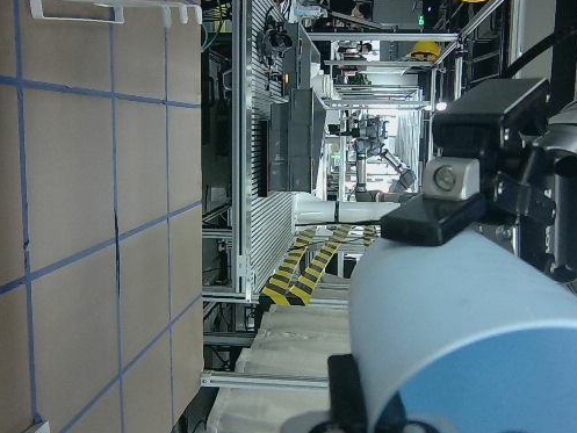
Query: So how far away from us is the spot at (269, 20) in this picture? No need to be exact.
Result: The camera is 212 cm from the spot at (269, 20).
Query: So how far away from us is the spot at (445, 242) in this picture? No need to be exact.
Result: The camera is 16 cm from the spot at (445, 242).
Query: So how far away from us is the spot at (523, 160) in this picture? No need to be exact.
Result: The camera is 21 cm from the spot at (523, 160).
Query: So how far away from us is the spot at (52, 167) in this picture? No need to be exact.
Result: The camera is 73 cm from the spot at (52, 167).
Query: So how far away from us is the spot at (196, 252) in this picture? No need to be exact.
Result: The camera is 136 cm from the spot at (196, 252).
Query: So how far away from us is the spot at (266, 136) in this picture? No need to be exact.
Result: The camera is 210 cm from the spot at (266, 136).
